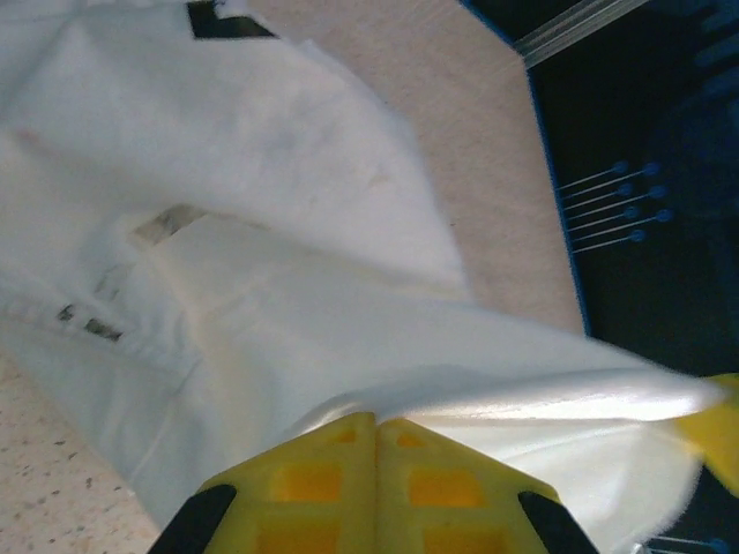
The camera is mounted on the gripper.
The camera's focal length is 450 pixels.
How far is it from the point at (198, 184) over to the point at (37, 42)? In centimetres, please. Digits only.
9.8
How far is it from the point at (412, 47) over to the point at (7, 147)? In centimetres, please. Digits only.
41.7
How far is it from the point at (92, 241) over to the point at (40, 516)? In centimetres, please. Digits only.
11.5
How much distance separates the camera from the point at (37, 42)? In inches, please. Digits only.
8.3
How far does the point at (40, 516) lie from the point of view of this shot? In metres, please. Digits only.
0.182
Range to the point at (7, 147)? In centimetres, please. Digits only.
18.9
